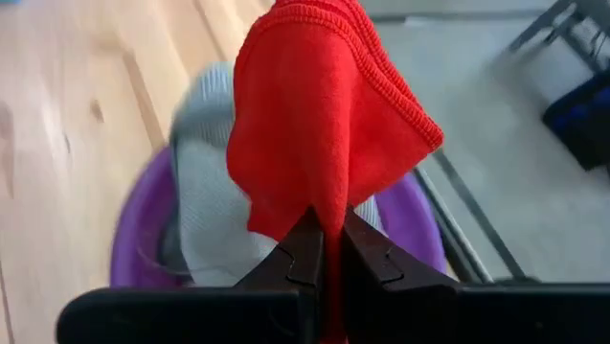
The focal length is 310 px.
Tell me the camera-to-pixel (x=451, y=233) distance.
The camera is 1.1 feet from pixel (x=451, y=233).
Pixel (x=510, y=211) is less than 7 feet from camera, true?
Yes.
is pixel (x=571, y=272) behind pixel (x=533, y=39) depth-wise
No.
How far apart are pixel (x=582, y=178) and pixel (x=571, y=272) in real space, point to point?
Roughly 2.3 feet.
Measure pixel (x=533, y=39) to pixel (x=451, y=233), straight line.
Estimated: 10.0 feet.
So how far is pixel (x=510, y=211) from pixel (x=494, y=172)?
Straight line: 0.7 feet.
